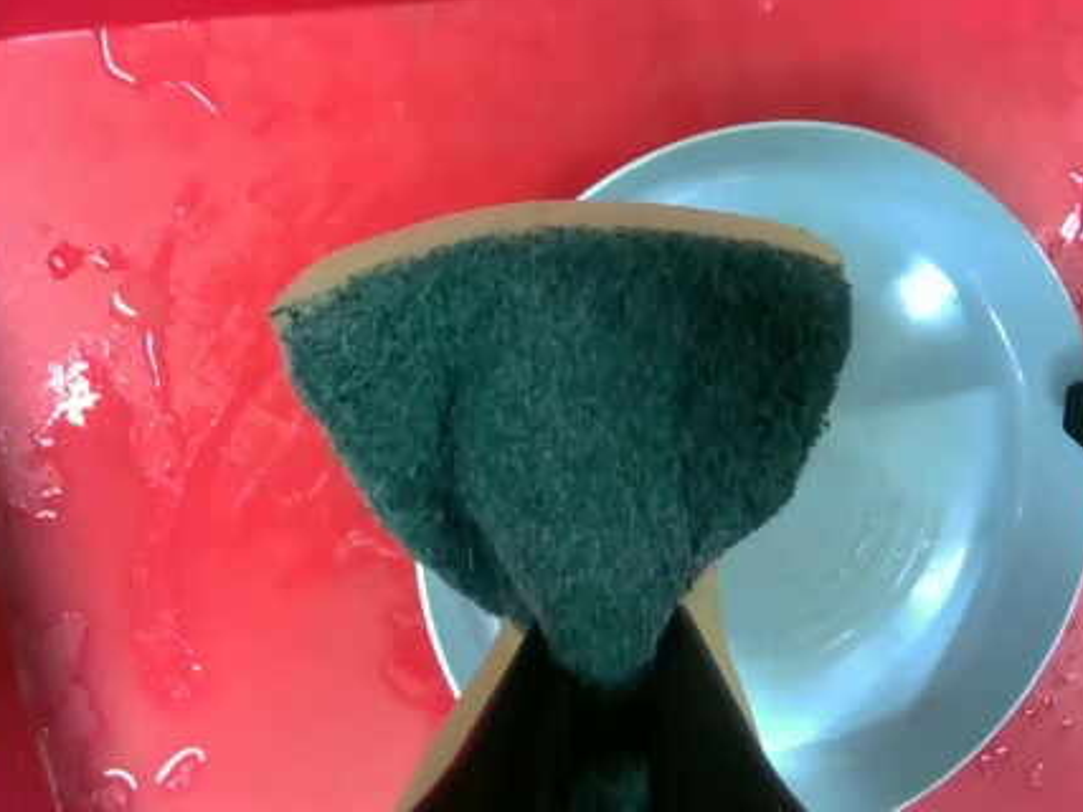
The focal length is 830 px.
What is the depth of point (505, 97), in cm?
19.6
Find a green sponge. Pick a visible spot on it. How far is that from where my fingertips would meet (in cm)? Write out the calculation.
Where the fingertips would meet: pixel (610, 649), depth ≈ 9.5 cm
Green sponge: pixel (561, 376), depth ≈ 7.5 cm
Ahead = object depth − fingertip depth = 7.5 − 9.5 = -2.0 cm
Right of the fingertips ≈ -0.4 cm
Down from the fingertips ≈ -3.2 cm
Total distance = √(ahead² + right² + down²) = √((-2.0)² + (-0.4)² + (-3.2)²) = 3.8 cm
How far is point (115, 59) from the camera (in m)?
0.175
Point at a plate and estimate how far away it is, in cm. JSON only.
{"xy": [901, 587], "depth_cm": 23.5}
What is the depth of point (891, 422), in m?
0.229
